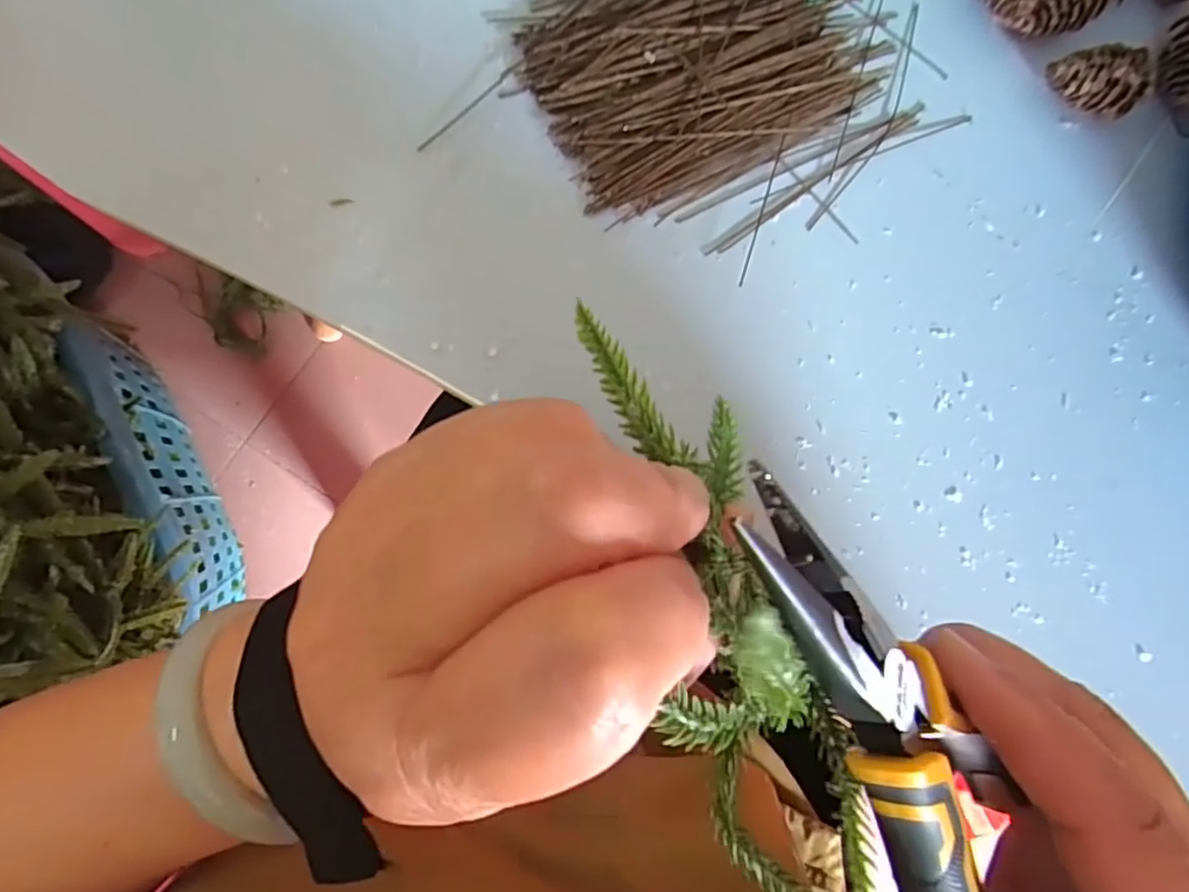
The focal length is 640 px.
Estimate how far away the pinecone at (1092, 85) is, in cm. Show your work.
Opposite edges: (1046, 81), (1153, 81)
Real span ≈ 4.0 cm
Apparent span = 1153 - 1046 = 107 px
Depth = focal length · real span / apparent span = 640 · 4.0 / 107 = 23.9 cm
